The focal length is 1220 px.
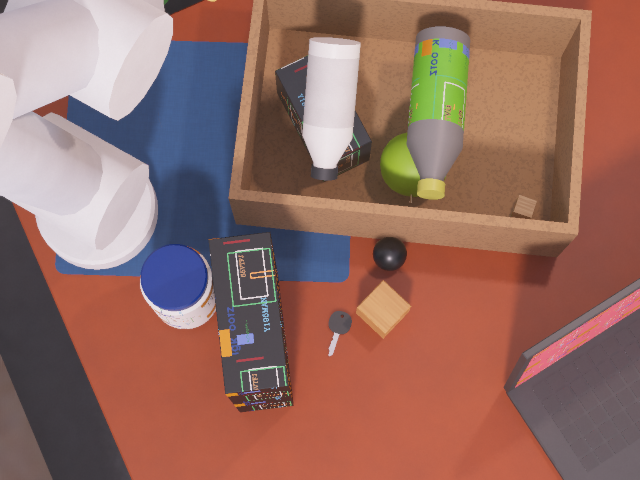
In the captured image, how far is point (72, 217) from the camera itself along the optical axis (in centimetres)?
126.7

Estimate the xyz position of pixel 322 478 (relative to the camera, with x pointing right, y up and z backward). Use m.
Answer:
(0.003, -0.269, -1.378)

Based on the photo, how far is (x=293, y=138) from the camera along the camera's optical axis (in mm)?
1462

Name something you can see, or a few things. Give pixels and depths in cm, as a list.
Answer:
- cube (523,207): 142.1 cm
- ball (389,253): 139.5 cm

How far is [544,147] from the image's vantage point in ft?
4.79

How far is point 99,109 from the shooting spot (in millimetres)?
1070

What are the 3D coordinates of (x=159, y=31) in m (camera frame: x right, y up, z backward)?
(-0.142, 0.184, -1.076)

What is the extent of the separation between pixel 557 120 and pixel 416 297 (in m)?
0.27

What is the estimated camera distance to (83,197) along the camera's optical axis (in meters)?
1.23

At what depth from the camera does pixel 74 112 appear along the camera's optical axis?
1.47 meters

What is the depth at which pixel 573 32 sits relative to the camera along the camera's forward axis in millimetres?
1409

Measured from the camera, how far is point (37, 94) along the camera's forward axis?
961mm

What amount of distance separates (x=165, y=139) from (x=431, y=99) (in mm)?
336

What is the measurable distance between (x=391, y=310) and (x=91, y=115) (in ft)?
1.43

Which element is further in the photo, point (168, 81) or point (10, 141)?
point (168, 81)

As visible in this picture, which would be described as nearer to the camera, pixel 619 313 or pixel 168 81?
pixel 619 313

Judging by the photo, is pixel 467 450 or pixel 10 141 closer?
pixel 10 141

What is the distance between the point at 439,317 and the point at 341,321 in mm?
114
